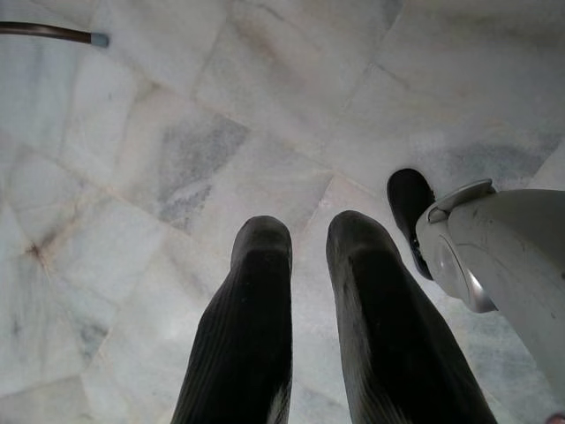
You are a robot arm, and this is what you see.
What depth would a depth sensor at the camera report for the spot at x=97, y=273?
Roughly 0.833m.
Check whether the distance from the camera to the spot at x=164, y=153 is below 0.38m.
No.
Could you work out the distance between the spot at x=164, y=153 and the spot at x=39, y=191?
Roughly 0.357m.
